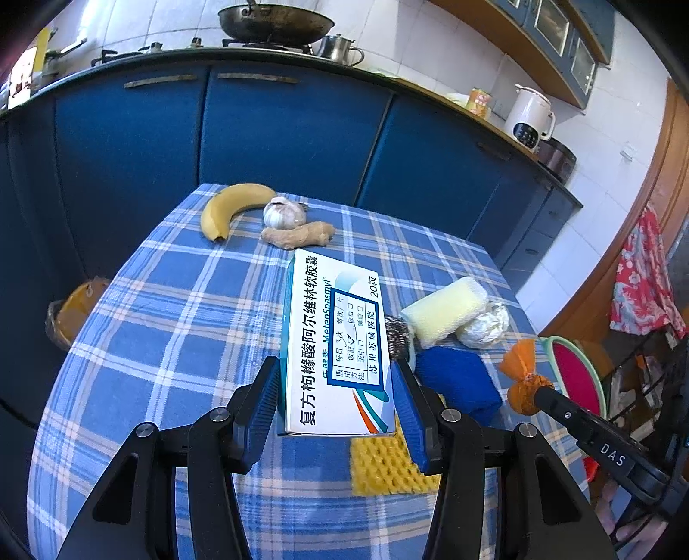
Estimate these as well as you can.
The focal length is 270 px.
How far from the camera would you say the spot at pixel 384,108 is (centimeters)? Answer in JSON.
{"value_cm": 46.8}
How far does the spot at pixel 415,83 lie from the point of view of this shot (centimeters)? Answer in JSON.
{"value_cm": 82.0}
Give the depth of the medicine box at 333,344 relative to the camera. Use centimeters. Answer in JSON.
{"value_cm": 11.2}
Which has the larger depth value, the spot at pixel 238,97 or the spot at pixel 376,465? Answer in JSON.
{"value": "spot at pixel 238,97"}
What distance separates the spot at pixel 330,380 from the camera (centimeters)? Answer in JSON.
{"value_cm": 10.4}
